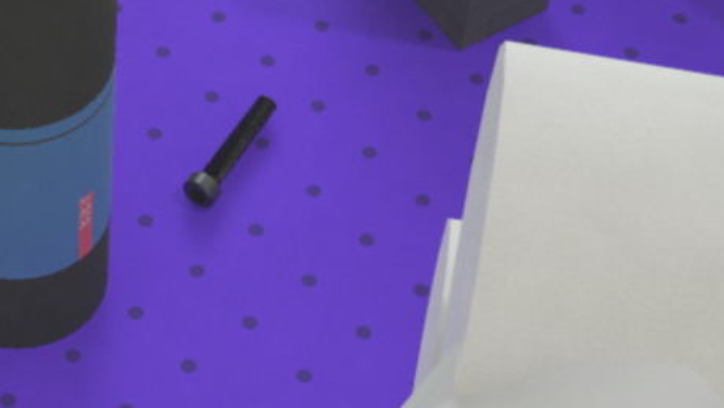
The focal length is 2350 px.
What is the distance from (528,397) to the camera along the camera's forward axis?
40.3cm

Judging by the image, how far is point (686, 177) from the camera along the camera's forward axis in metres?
0.41

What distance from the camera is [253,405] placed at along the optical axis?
75.9 centimetres

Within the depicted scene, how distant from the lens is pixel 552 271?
0.40 metres

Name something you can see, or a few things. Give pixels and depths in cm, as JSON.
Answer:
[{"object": "bolt", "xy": [228, 154], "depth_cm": 80.7}, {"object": "bottle", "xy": [13, 67], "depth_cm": 65.0}]

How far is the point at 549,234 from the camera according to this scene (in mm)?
404

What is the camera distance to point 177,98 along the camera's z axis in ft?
2.73

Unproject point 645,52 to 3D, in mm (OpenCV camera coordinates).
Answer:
(104, -55, 867)

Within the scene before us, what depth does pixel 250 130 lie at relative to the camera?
81.4 cm

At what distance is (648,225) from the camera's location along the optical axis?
40.5 centimetres

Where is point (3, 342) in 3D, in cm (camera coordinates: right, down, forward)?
(-11.6, 4.5, 75.9)
